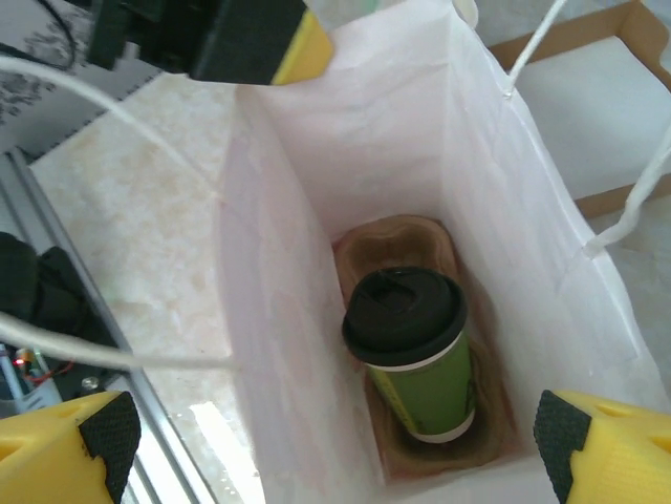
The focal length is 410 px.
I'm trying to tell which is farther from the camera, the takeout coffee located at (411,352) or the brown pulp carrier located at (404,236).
The brown pulp carrier.
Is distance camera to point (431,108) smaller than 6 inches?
No.
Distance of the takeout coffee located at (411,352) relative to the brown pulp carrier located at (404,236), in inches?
6.0 inches.
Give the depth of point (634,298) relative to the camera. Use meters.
0.374 meters.
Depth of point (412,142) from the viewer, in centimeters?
29.3 centimeters.
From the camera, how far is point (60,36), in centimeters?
54.9 centimeters.
